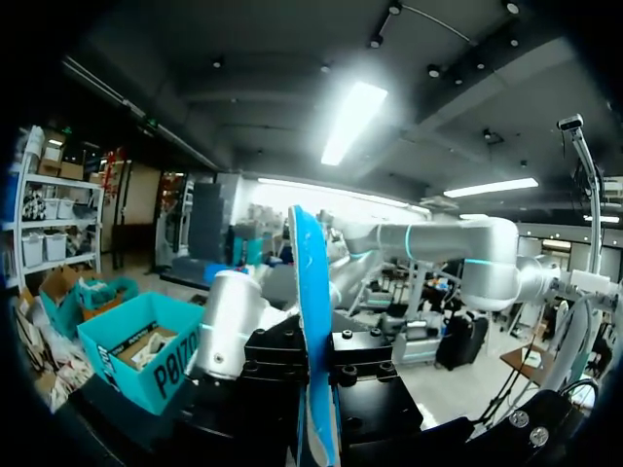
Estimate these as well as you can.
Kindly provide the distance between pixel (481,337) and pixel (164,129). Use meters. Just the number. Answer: 5.34
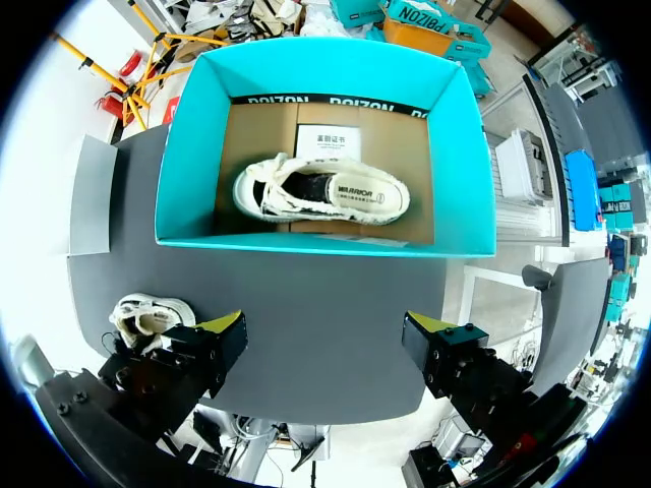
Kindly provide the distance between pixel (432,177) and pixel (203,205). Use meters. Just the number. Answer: 0.39
